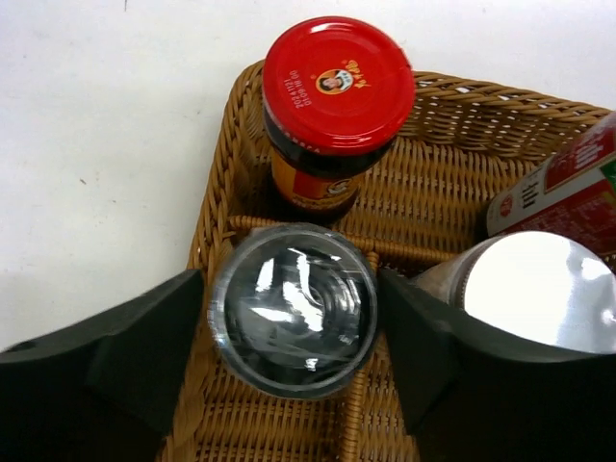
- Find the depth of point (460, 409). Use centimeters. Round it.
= 7
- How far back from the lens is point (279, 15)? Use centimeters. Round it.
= 34
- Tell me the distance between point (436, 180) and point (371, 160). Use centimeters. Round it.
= 15
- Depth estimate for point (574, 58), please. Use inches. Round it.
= 14
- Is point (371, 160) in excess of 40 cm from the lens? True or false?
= false
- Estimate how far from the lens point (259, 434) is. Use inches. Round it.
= 9
